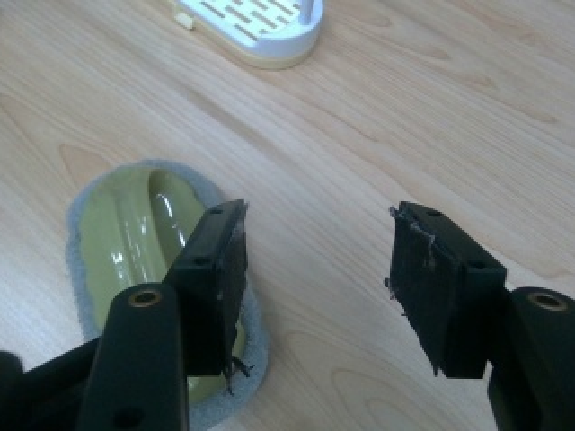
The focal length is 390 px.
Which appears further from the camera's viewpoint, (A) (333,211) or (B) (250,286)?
(A) (333,211)

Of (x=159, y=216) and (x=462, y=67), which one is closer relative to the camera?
(x=159, y=216)

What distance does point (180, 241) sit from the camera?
18.3 cm

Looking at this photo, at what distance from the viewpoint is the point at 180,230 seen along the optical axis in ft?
0.611

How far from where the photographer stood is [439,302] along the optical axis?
0.081 meters

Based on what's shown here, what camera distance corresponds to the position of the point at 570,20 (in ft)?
1.011

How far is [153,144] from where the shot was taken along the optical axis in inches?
9.37

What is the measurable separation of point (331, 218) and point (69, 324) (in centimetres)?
15.1

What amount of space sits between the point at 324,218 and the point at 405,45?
15.1 cm

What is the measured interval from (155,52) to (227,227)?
22.0 cm

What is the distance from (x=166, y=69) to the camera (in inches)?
10.23

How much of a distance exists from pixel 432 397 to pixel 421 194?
0.372ft

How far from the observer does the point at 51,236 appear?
21.2cm

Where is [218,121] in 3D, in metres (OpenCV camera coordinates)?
(-0.044, -0.060, 0.248)

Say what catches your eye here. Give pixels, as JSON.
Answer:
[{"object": "wire hoop", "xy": [259, 22]}]

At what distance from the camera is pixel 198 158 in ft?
0.777

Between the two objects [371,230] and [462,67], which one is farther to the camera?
[462,67]

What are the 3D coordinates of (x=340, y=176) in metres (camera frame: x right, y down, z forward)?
(0.032, -0.024, 0.240)
